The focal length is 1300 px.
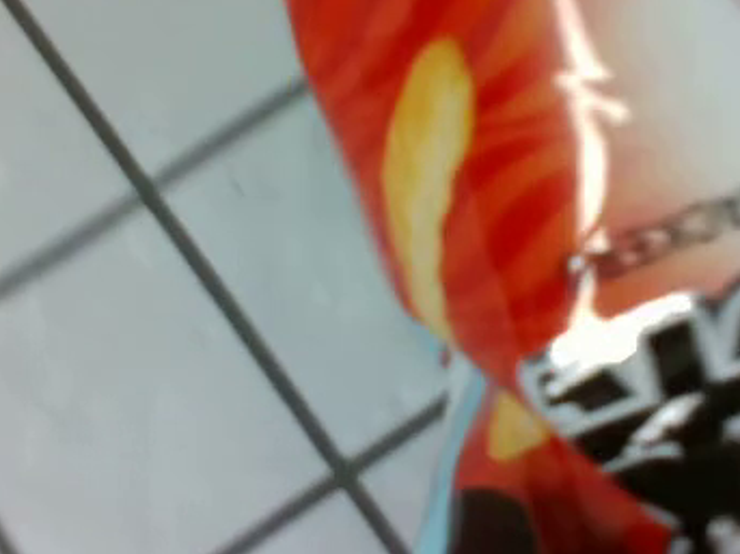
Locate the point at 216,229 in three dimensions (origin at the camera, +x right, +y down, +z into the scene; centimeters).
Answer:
(-2.0, -0.6, 17.2)

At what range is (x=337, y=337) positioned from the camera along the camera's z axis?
16.7 cm

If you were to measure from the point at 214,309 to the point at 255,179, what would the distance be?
0.018m

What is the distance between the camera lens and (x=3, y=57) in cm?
18.0

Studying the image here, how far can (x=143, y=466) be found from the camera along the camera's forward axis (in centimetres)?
16.4

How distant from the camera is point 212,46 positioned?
0.589ft

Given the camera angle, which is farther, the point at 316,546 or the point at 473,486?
the point at 316,546

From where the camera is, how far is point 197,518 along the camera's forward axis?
16.2cm

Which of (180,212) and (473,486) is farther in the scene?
(180,212)

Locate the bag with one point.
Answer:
(704,126)

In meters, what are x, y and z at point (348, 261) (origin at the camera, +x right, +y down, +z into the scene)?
(-0.003, -0.002, 0.170)

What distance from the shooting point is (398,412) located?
16.5 centimetres

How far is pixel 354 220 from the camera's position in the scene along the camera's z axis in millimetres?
172

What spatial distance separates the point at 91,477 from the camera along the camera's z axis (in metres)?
0.163

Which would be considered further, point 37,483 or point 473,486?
point 37,483

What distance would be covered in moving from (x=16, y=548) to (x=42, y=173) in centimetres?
4.9
